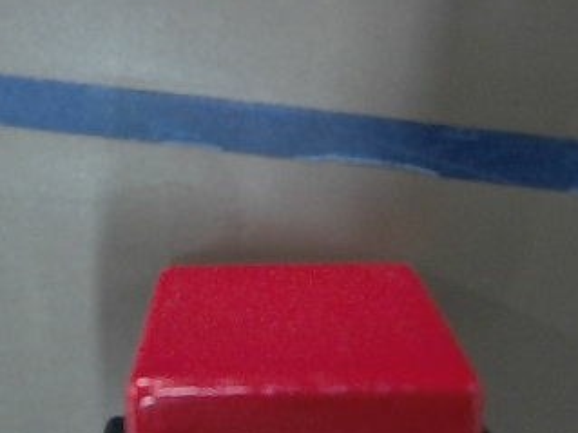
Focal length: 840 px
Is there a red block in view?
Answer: yep
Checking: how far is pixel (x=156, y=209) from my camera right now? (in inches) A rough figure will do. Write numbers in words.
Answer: seven inches
